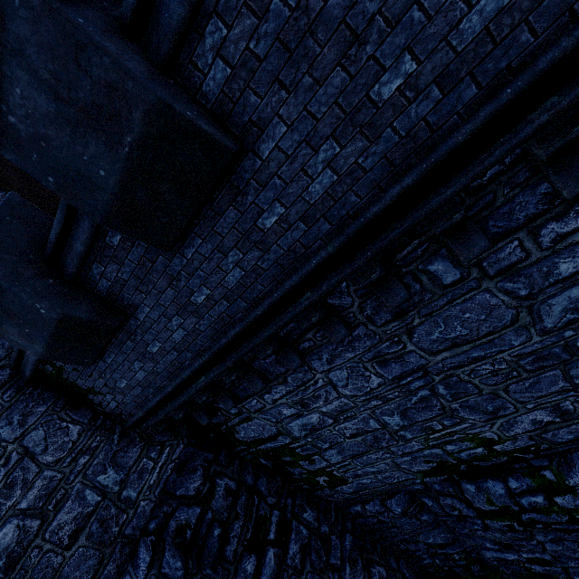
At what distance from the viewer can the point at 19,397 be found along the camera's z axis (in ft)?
18.5

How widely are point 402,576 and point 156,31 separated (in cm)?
1225

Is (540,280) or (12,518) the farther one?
(12,518)

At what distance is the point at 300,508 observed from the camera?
25.1ft

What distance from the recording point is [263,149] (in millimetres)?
2604

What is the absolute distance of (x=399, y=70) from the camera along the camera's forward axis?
2.13 m

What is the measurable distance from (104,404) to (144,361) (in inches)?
84.6

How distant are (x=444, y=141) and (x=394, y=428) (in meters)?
5.21

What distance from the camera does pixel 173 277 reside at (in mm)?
3654

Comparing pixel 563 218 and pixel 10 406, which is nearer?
pixel 563 218

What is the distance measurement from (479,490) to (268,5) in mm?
8461

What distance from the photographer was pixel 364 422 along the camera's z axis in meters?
5.71

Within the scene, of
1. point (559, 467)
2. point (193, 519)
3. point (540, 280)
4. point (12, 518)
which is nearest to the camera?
point (540, 280)

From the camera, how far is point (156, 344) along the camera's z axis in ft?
14.8

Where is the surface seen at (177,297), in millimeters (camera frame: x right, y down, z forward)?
(-1484, 102, 3846)

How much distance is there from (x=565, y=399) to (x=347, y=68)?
221 inches

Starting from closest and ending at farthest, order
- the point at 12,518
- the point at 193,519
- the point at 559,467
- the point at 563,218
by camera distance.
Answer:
the point at 563,218 → the point at 12,518 → the point at 559,467 → the point at 193,519

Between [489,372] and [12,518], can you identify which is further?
[12,518]

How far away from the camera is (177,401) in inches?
219

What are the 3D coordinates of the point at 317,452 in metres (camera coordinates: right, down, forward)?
(0.64, 3.81, 6.75)

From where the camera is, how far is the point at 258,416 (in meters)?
6.23

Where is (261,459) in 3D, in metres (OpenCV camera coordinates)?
(-0.73, 4.35, 7.42)

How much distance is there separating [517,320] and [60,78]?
5.30 meters
